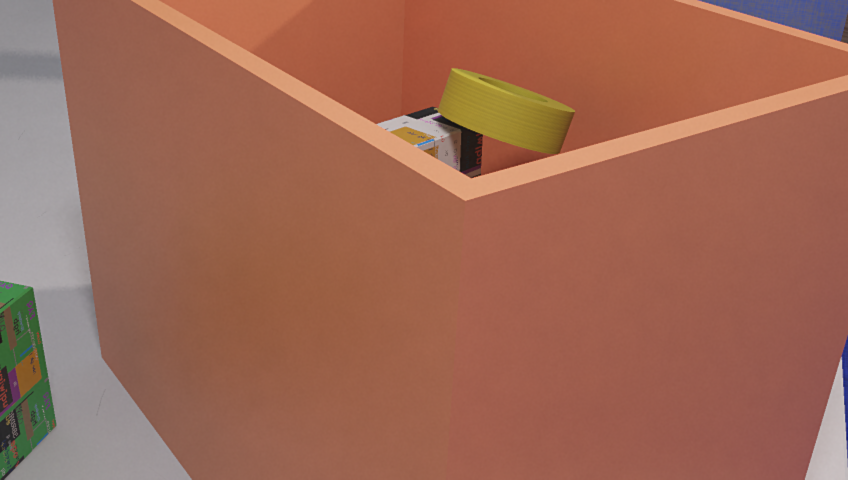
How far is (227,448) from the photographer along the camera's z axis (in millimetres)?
399

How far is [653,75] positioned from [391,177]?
208mm

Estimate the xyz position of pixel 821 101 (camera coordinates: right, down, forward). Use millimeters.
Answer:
(121, -42, 296)

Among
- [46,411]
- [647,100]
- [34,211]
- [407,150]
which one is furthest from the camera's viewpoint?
[34,211]

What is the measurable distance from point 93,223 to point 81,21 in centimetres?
10.8

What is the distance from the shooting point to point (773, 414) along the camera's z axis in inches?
14.48

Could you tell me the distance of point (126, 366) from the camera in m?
0.50

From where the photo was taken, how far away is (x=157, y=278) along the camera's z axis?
418mm

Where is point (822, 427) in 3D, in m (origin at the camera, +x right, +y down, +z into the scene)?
(0.208, 0.098, 0.506)

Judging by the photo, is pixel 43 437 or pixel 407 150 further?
pixel 43 437

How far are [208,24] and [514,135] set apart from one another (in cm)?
17.9

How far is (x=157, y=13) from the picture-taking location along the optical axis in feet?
1.13

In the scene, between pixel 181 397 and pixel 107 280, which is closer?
pixel 181 397

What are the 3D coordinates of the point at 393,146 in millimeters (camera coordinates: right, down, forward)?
(-8, -24, 247)

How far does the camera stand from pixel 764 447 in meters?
0.38

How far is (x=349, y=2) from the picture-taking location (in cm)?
52.6

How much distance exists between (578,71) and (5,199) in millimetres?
451

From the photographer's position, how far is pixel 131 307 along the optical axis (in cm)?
46.1

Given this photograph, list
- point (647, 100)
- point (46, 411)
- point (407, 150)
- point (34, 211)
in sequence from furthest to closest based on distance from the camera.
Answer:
1. point (34, 211)
2. point (46, 411)
3. point (647, 100)
4. point (407, 150)

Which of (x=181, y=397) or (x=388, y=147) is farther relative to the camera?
(x=181, y=397)

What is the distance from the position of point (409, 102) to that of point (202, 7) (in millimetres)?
141

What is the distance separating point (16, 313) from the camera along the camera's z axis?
434mm

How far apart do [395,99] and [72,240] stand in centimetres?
24.6
